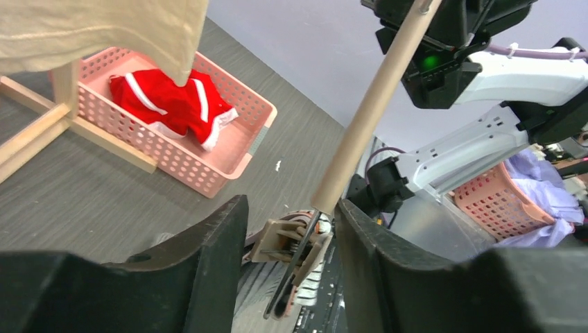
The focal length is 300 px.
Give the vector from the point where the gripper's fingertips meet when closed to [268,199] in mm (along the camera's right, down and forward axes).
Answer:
(-43, 39, 402)

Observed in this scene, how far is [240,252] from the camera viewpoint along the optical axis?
0.127m

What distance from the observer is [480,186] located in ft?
2.792

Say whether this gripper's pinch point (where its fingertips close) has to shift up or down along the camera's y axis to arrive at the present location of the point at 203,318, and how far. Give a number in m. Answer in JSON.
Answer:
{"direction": "down", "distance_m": 0.021}

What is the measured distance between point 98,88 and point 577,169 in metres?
1.372

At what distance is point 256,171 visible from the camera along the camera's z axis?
574mm

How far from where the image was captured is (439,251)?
2.421 ft

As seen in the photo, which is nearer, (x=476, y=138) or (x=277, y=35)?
(x=476, y=138)

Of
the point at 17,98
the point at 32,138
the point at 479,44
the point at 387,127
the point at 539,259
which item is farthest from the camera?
the point at 387,127

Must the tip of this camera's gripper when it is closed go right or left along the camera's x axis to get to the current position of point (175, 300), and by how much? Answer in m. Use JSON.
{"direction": "left", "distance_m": 0.021}

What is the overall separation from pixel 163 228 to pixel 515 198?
2.807ft

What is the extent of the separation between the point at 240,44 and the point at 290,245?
0.734 meters

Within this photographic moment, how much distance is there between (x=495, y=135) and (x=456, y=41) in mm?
344

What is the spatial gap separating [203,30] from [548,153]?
1247 millimetres

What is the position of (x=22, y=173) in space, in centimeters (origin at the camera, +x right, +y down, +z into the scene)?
(-33.7, 0.7, 36.8)

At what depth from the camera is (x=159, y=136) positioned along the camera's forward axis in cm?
40.5

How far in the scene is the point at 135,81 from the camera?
0.444m

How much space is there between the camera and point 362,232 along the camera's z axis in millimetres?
96

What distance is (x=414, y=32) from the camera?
131 mm

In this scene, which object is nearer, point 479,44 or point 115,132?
point 479,44

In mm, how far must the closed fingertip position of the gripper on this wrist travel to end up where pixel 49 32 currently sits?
228

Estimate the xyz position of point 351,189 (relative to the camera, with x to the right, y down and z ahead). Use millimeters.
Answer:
(130, 48, 672)

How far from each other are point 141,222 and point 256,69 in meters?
0.496

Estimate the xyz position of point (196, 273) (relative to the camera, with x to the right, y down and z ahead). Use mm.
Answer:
(-23, 25, 71)

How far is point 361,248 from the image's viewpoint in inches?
3.41

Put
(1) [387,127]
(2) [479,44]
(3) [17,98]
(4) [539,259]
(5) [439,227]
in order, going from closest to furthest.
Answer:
1. (4) [539,259]
2. (2) [479,44]
3. (3) [17,98]
4. (5) [439,227]
5. (1) [387,127]

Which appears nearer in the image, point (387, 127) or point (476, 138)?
point (476, 138)
